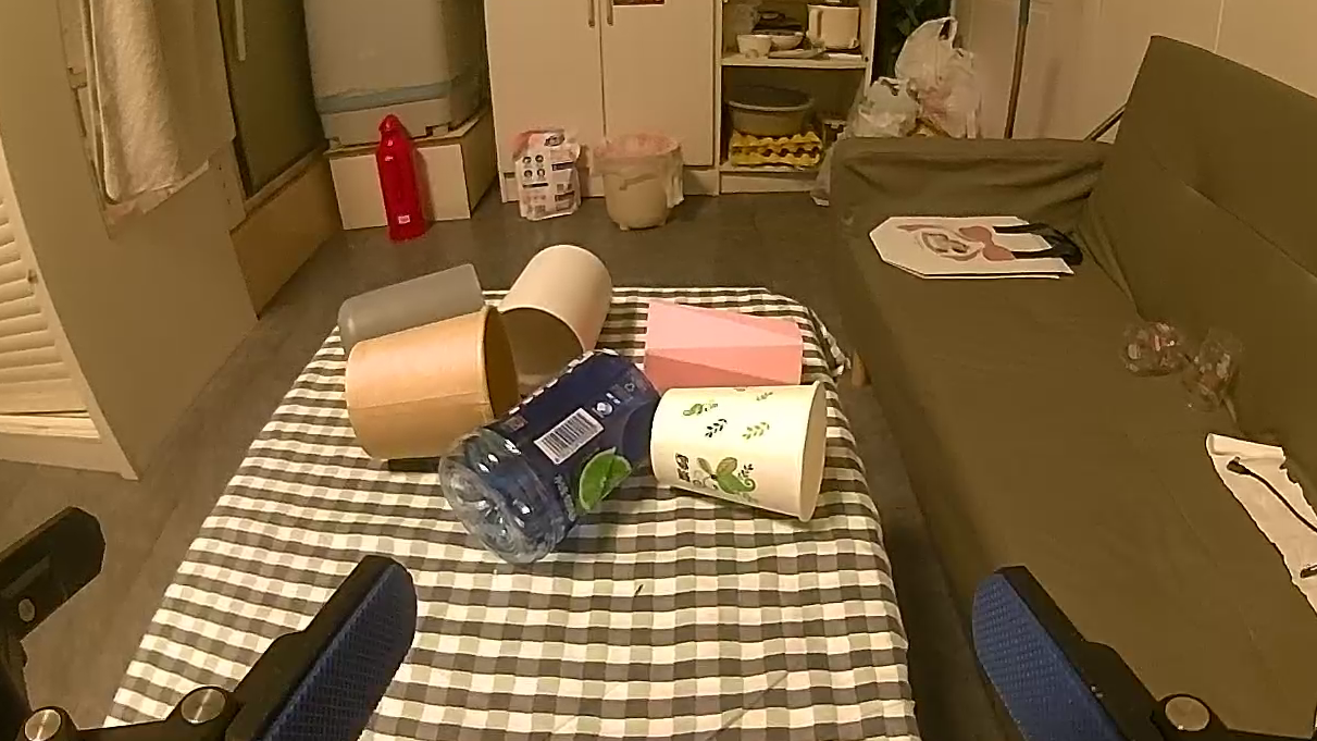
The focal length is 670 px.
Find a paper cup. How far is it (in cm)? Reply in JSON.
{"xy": [748, 448], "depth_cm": 31.9}
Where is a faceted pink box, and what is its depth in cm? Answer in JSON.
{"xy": [721, 343], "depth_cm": 39.5}
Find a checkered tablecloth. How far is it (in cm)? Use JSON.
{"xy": [591, 729], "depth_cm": 24.8}
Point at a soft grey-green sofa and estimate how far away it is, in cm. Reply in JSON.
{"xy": [1189, 403], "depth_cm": 73.3}
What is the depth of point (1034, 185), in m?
1.136
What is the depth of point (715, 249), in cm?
179.8
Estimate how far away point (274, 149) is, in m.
1.600
